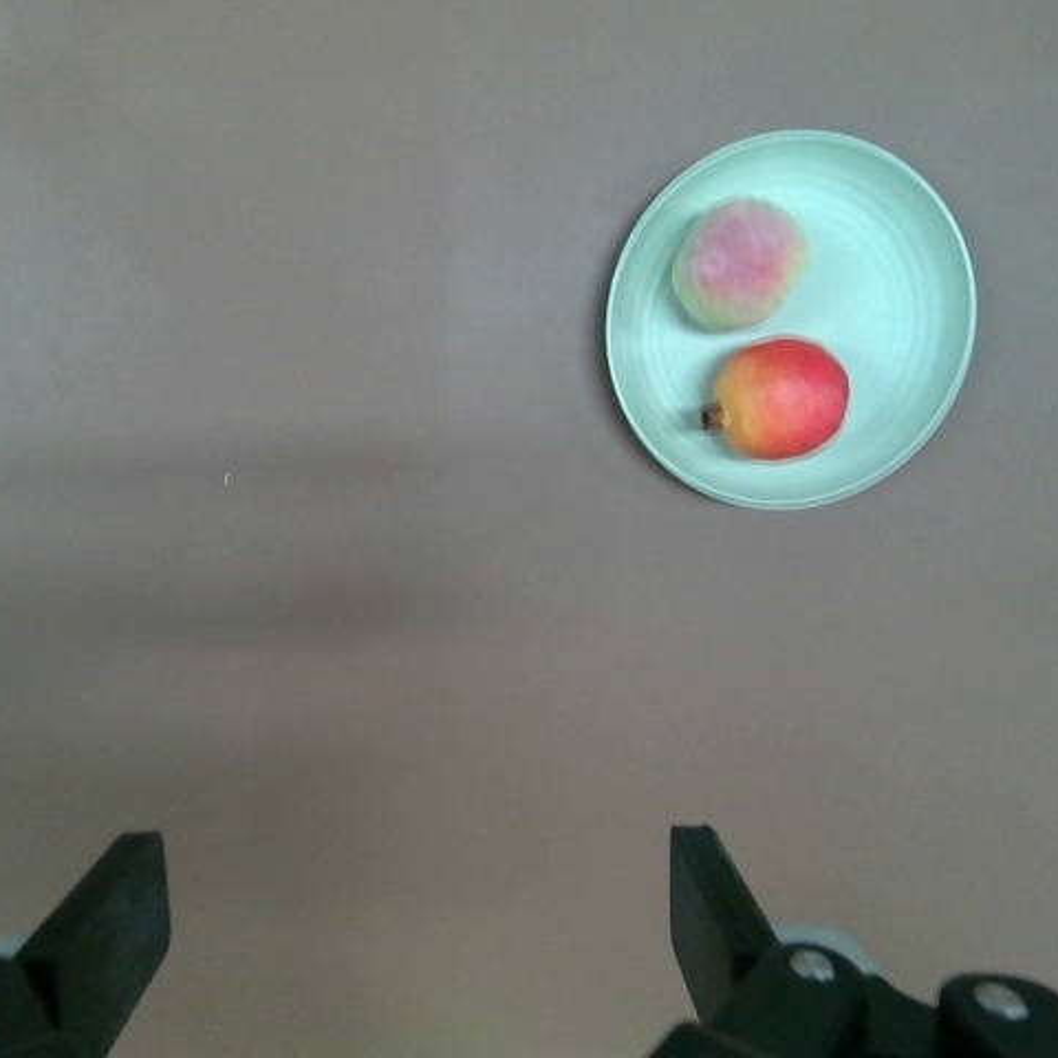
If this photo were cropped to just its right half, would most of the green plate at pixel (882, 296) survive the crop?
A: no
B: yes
B

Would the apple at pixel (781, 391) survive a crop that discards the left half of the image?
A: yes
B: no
A

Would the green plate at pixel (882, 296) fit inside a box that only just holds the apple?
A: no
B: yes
A

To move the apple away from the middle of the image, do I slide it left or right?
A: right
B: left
A

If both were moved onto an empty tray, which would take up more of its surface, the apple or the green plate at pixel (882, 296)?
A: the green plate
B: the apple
A

